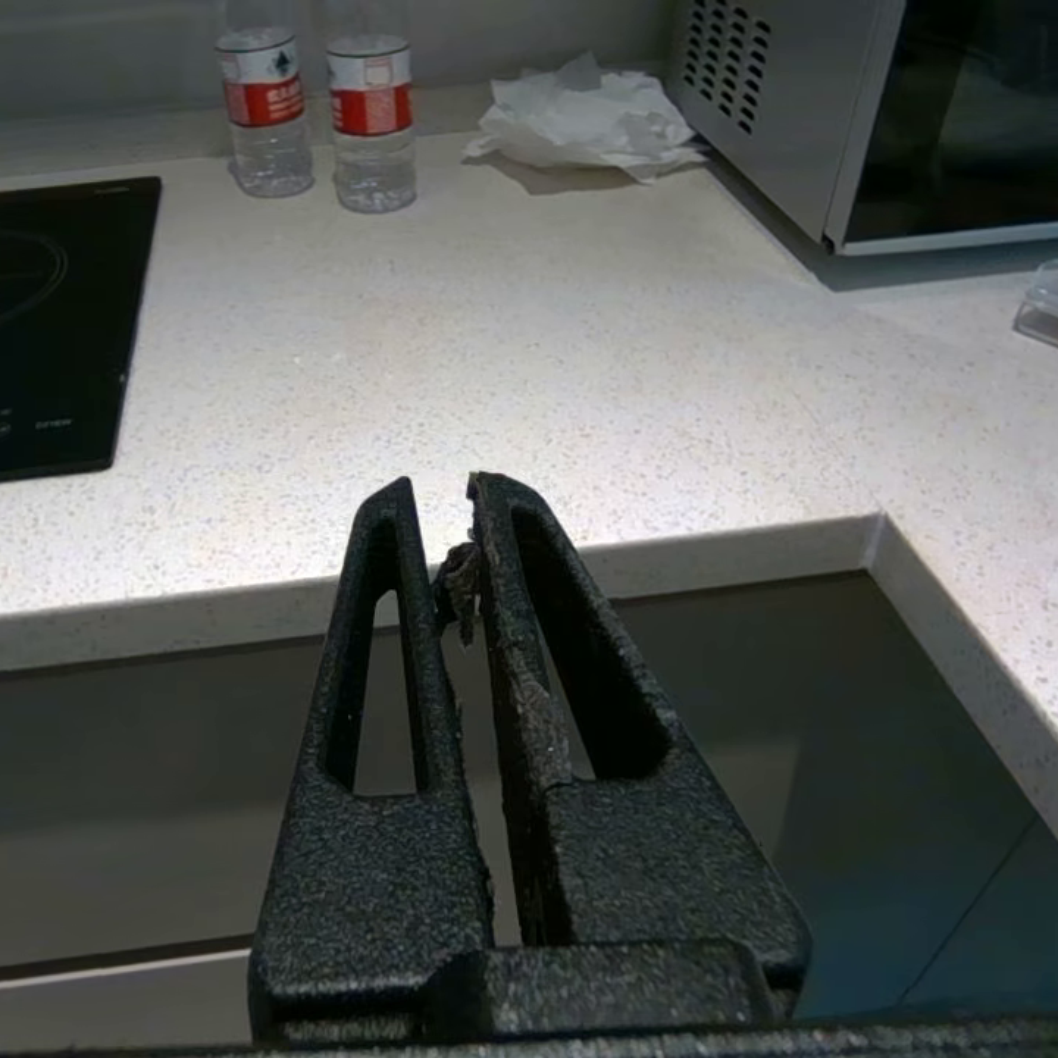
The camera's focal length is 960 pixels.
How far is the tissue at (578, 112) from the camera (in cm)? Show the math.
Actual span ≈ 17.3 cm
Edge pixels: (495, 101), (690, 128)
Apparent span = √((690 − 495)² + (128 − 101)²) = 197 px
Depth = focal length × actual span / apparent span = 960 × 17.3 / 197 = 84.3 cm
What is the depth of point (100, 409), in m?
0.573
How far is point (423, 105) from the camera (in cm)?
89.8
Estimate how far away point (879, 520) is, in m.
0.482
